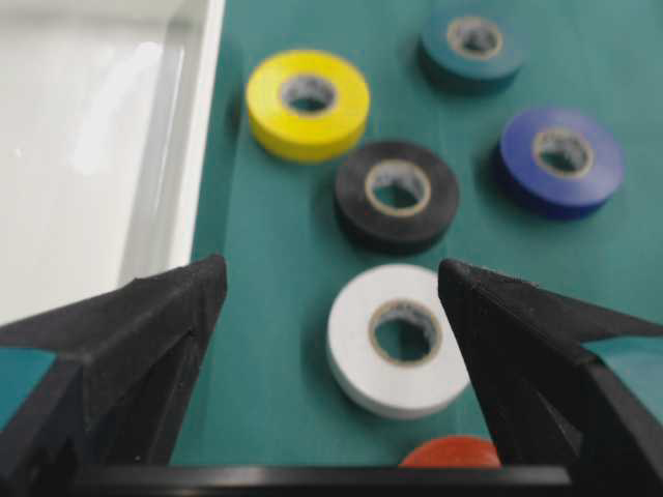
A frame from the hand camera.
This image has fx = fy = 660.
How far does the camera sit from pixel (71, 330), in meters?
0.107
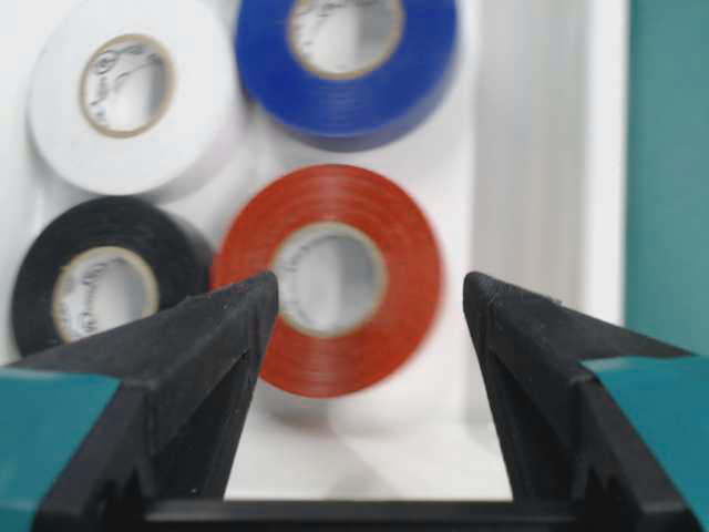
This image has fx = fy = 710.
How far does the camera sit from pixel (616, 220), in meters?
0.182
